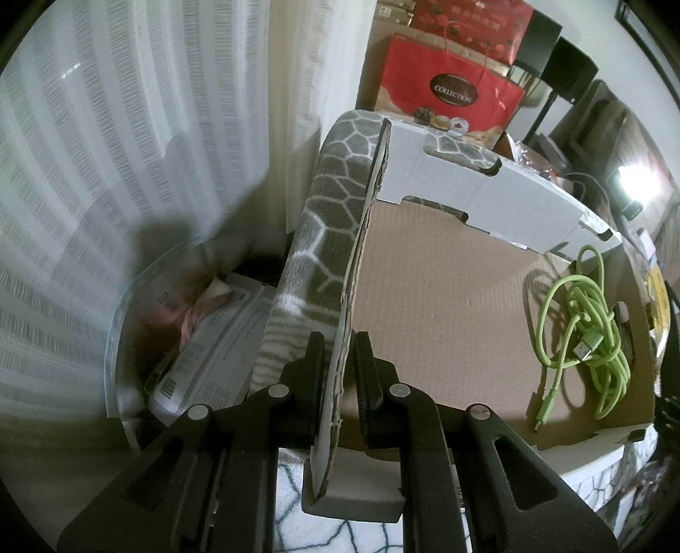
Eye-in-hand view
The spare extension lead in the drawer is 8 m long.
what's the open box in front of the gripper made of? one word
cardboard
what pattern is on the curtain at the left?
vertical stripes
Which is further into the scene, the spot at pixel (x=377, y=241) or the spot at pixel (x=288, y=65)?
spot at pixel (x=288, y=65)
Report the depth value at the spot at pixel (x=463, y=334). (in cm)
14.0
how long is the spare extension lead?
8 m
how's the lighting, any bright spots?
dim overall, bright lamp at right
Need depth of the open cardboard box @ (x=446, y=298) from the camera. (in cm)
15.0
